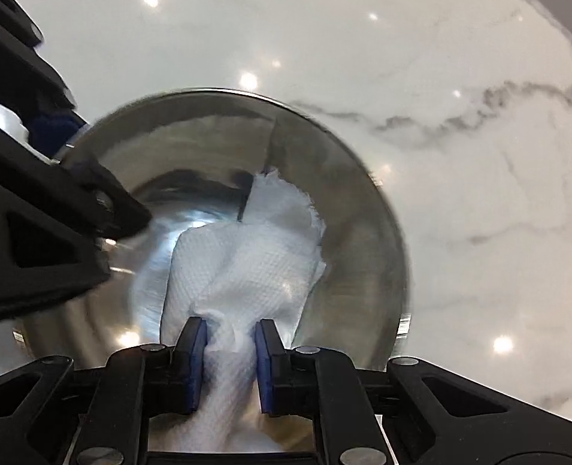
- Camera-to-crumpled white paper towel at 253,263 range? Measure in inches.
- 5.7 inches.
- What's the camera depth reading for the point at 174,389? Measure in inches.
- 3.6 inches.
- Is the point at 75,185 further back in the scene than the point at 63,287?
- Yes.
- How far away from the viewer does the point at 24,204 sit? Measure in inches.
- 3.0 inches.
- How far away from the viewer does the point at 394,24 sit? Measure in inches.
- 11.5 inches.
